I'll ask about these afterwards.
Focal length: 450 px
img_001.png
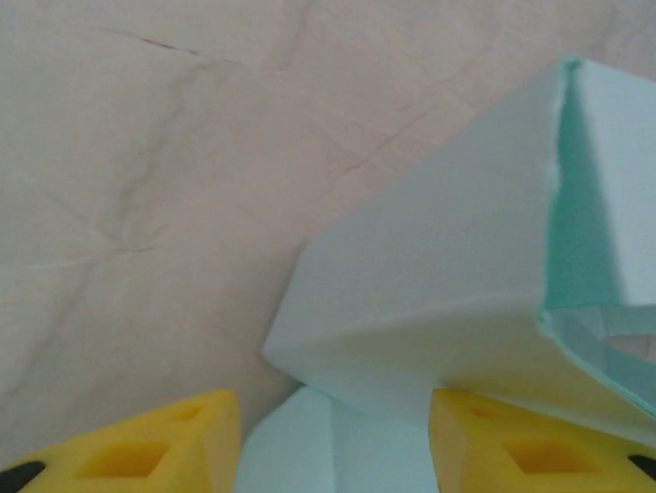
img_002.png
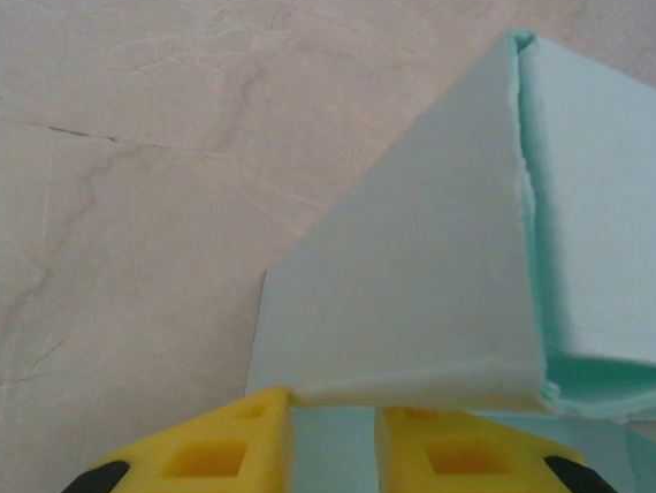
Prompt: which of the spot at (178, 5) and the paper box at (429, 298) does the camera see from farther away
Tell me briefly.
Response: Farther: the spot at (178, 5)

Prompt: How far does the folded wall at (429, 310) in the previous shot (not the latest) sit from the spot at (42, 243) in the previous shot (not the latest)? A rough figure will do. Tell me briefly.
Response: ~4 inches

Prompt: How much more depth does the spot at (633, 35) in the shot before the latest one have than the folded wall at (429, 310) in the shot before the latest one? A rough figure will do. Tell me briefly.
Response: 8 inches farther.

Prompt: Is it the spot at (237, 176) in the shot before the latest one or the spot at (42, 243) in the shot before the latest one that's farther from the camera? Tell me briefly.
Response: The spot at (237, 176) in the shot before the latest one is more distant.

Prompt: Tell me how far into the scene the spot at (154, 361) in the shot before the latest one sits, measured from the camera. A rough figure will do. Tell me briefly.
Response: Approximately 5 inches.

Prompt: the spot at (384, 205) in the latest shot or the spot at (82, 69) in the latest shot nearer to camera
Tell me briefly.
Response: The spot at (384, 205) in the latest shot sits closer.

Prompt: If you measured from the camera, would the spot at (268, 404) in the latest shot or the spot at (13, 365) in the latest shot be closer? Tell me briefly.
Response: The spot at (268, 404) in the latest shot.

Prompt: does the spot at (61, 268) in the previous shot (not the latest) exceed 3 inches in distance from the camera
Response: Yes

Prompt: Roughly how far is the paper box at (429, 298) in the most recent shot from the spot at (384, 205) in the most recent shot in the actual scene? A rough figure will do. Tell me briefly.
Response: Around 1 inch.

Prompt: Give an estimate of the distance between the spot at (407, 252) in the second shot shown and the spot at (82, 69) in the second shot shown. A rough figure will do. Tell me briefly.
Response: It comes to 5 inches.

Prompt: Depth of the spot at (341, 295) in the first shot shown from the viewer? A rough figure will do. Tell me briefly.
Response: That's 4 inches.

